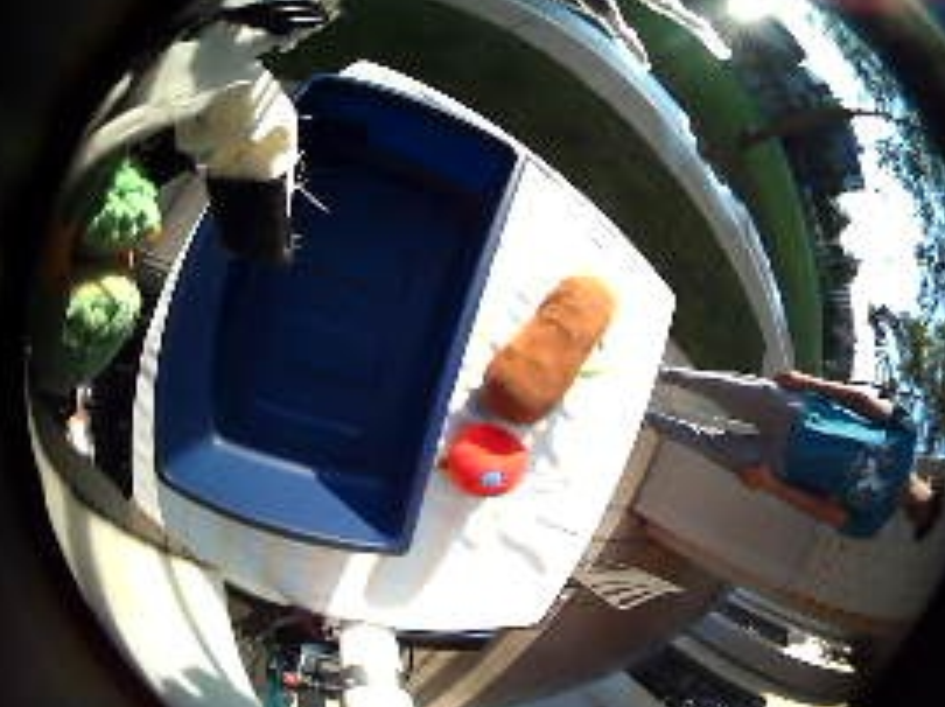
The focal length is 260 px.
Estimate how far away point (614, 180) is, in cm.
138.9
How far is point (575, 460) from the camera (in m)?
0.378
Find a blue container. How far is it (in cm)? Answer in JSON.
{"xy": [306, 376], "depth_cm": 22.5}
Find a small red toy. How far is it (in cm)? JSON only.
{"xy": [484, 463], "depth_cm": 24.4}
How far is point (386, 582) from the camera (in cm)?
26.0
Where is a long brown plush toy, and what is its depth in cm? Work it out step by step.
Location: (533, 372)
Opposite edges: (524, 327), (577, 373)
Size in the image = √((577 - 524)² + (373 - 327)²) = 70 px
Real size ≈ 7.3 cm
Depth = focal length · real size / size in the image = 260 · 7.3 / 70 = 27.1 cm
